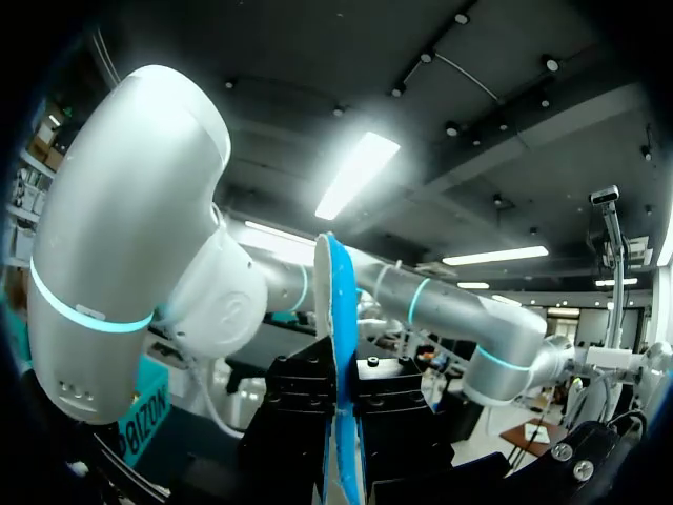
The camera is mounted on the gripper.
How far away from the viewer does pixel (380, 110) sit?
About 1.80 meters

is pixel (299, 194) further away than 6 meters from cam
No

Please give distance of pixel (511, 251) from pixel (375, 192).
About 2.36 meters

Please tell me the depth of pixel (513, 360) as seen from the camera.
About 0.26 meters

I want to know how far pixel (474, 133) is from pixel (513, 360).
About 2.15 meters

Now determine: pixel (375, 192) or pixel (322, 88), which is farther from the camera?
Pixel (375, 192)

Could you tell me how far apart pixel (299, 194) and pixel (380, 110) really are?
About 2.35 meters

